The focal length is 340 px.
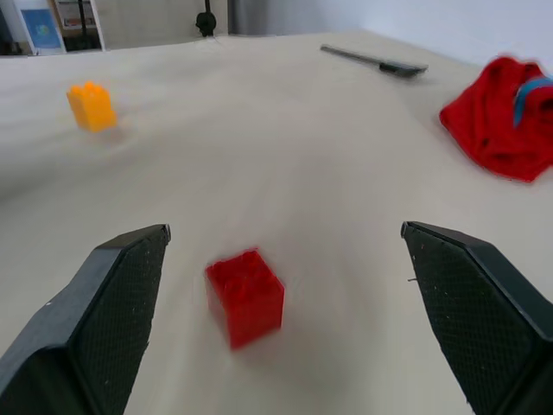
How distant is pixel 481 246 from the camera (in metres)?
0.075

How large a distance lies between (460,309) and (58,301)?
8.1cm

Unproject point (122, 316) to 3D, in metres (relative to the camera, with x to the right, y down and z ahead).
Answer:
(-0.030, 0.023, 0.069)

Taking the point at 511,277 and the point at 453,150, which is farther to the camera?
the point at 453,150

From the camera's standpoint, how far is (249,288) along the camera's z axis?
6.52 inches

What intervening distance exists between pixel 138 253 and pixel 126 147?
29.6cm

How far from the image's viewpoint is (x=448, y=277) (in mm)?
79

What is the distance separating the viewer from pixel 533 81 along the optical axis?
35.6 centimetres

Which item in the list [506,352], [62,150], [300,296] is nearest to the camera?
[506,352]

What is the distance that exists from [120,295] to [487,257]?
77 millimetres

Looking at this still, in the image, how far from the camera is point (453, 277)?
0.252 ft

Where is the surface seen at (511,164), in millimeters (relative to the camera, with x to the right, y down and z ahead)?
(233, -40, 328)

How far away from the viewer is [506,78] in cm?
37.6

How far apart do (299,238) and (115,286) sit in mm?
185

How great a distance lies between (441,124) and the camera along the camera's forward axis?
41.3 cm

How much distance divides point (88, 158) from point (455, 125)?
1.269 ft

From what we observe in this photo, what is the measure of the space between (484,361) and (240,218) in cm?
20.6

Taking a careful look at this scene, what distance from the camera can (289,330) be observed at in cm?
18.9

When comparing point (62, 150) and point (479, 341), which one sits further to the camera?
point (62, 150)

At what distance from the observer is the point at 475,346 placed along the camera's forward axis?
0.069 m

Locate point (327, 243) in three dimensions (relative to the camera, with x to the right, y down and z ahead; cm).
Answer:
(4.0, 2.7, 24.2)

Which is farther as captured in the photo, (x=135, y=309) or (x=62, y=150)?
(x=62, y=150)

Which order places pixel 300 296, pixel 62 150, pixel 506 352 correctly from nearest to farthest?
pixel 506 352 < pixel 300 296 < pixel 62 150
